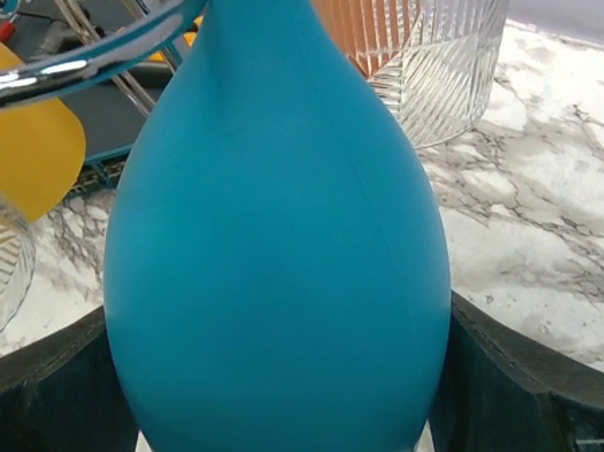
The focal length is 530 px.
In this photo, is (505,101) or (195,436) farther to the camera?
(505,101)

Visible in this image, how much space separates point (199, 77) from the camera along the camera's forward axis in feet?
0.25

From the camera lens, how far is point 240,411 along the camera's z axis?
82 mm

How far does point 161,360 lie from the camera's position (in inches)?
3.29

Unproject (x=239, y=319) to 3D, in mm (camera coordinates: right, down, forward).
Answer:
(-9, 14, 77)

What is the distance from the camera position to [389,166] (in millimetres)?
81

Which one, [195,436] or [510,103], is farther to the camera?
[510,103]

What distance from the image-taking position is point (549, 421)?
0.225 ft

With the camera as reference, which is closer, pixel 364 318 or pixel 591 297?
pixel 364 318

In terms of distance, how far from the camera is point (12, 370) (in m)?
0.09

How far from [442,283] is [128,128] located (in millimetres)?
426

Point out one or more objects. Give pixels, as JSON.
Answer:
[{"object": "blue wine glass", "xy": [277, 305]}]

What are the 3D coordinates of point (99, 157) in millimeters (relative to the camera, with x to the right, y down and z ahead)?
(-173, -59, 454)

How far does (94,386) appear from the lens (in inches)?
4.11

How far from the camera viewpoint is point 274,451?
8.5 cm

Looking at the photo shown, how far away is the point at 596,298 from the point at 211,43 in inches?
14.76

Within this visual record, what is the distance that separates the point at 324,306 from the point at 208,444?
0.03 meters

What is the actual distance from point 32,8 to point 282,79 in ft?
1.96
